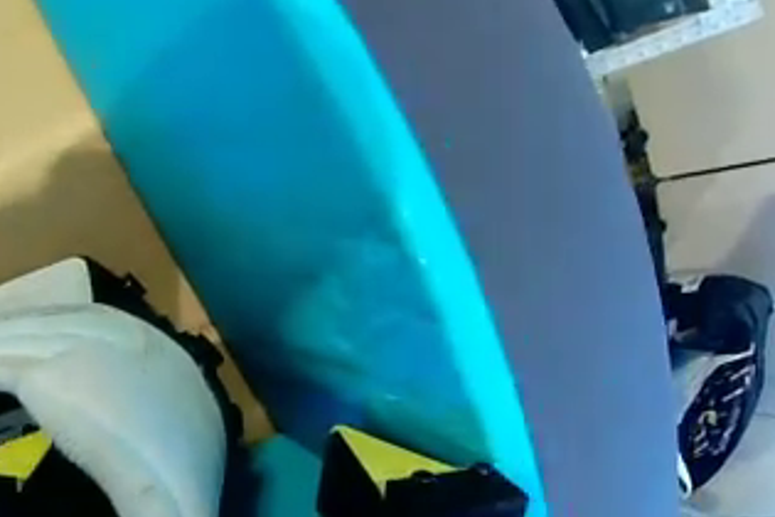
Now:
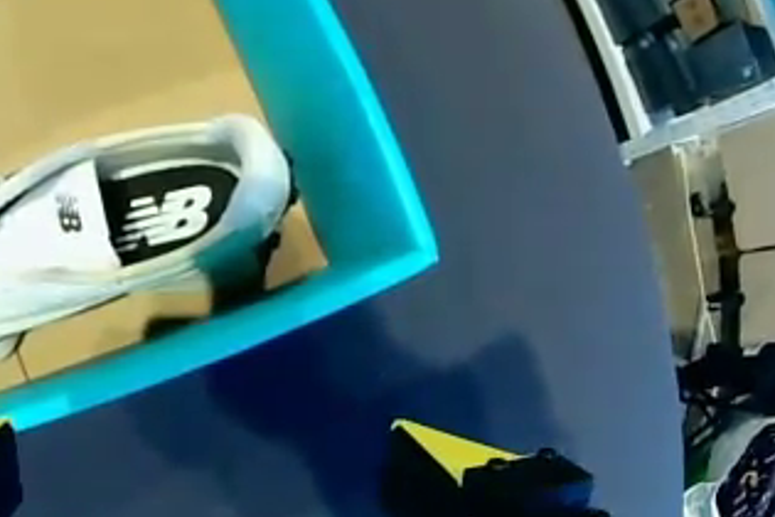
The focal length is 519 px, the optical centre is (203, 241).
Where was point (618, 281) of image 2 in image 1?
[628, 312]
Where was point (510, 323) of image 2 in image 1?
hidden
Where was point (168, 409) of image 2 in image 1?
out of view
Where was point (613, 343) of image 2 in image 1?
[624, 385]
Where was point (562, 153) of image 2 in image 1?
[568, 165]
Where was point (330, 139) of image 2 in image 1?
[320, 319]
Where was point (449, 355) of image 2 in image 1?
hidden
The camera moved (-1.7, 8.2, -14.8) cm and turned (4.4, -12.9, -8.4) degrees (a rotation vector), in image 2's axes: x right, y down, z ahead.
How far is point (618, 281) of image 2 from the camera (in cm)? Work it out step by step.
Same point in image 1: (628, 312)
Lens distortion: too large to triangulate
Depth by eye ≈ 34.4 cm
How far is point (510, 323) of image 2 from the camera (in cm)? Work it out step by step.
Same point in image 1: hidden, so can't triangulate
Depth by eye ≈ 33.6 cm
